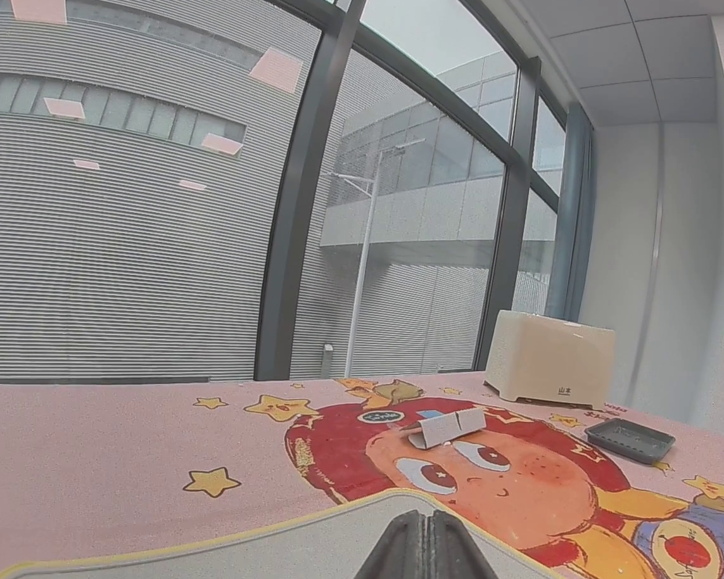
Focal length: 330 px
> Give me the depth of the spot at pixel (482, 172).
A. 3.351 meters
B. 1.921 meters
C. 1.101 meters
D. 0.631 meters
B
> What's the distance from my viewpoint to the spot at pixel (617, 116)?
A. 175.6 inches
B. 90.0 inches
B
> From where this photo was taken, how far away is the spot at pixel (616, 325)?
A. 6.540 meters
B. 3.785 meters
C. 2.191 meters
C
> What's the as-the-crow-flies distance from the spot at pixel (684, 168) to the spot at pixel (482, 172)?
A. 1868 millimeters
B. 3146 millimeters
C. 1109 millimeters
A
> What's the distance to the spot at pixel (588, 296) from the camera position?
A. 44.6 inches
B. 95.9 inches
B
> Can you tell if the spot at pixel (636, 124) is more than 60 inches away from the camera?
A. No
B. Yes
B
